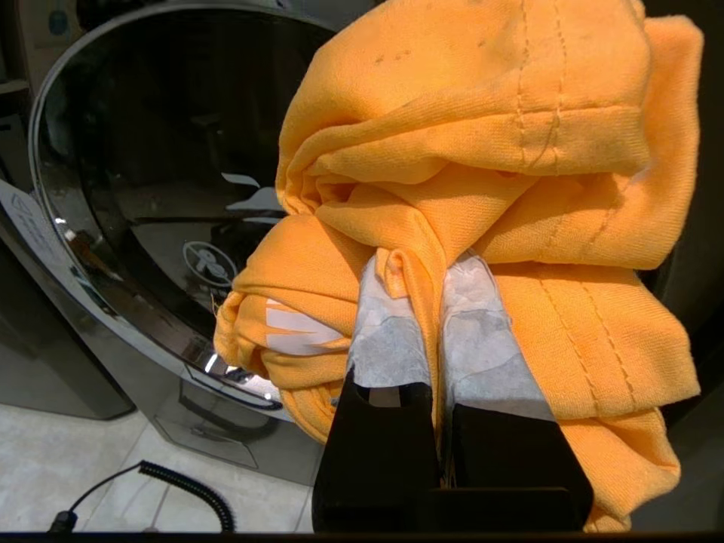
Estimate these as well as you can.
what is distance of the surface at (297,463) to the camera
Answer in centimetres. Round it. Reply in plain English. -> I'd say 75 cm.
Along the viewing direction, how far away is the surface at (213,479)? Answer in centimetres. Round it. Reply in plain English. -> Somewhere near 84 cm.
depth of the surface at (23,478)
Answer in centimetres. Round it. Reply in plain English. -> 85 cm.
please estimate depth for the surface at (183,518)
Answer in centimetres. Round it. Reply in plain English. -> The surface at (183,518) sits about 80 cm away.
